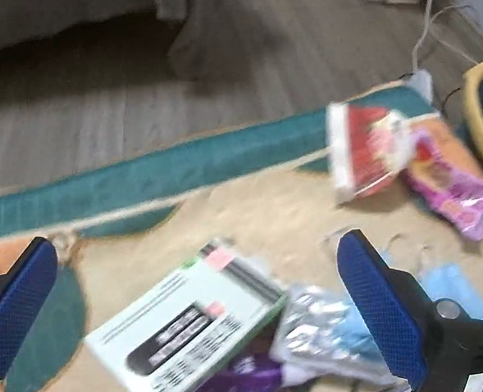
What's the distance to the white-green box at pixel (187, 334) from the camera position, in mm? 207
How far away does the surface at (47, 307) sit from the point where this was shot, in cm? 24.4
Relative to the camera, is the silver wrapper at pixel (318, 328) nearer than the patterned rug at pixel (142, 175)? Yes.
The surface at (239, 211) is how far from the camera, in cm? 29.5
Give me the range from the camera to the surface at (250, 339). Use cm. 22.6
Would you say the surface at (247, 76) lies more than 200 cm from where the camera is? No.
